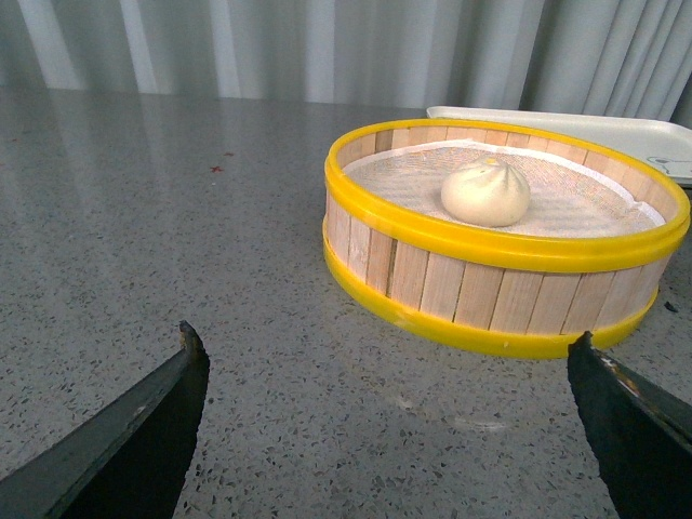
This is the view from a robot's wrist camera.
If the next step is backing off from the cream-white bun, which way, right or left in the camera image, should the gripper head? Left.
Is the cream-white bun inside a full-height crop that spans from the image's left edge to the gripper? No.
